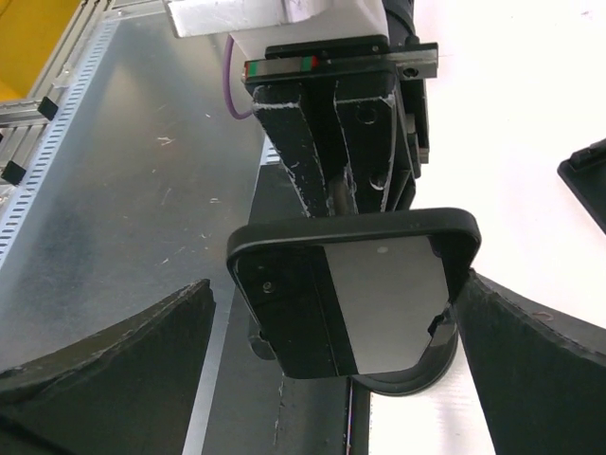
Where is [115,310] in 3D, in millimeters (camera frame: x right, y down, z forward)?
(-202, 90, 459)

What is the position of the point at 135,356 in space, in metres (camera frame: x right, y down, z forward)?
(-0.034, 0.026, 0.085)

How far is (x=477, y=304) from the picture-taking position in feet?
0.402

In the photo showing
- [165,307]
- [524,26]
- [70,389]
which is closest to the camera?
[70,389]

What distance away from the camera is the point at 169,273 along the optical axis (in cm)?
46.3

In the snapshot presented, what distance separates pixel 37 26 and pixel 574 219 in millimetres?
2440

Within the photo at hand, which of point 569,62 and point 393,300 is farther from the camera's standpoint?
point 569,62

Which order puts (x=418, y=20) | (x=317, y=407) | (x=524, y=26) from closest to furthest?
(x=317, y=407) → (x=524, y=26) → (x=418, y=20)

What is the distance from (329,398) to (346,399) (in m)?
0.014

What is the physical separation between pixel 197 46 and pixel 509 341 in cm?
67.3

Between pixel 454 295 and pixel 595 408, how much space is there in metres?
0.068

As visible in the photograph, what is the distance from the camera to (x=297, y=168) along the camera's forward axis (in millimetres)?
186

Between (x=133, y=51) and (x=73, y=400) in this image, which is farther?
(x=133, y=51)

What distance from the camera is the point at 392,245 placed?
0.120 m

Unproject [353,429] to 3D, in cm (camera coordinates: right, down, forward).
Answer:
(4.3, 16.9, 33.7)

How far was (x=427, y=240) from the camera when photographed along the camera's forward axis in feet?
0.386

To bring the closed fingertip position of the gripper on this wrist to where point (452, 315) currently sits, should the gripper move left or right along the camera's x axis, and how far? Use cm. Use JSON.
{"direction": "right", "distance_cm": 4.5}

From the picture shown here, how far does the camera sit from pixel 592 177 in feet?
1.233

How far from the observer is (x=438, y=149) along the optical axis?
0.447 metres

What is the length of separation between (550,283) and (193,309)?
1.114 feet

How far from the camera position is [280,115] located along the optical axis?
16.4 centimetres

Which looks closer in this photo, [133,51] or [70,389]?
[70,389]

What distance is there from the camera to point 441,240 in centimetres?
11.7

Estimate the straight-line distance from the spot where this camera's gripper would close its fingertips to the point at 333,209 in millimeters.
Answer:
55

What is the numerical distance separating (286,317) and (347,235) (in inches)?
1.78

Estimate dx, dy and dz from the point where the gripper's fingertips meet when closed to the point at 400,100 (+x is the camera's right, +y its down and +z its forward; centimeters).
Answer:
(3.0, -7.2, 1.9)

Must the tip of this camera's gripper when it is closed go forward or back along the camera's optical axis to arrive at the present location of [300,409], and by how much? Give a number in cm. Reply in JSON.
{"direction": "forward", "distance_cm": 20.7}
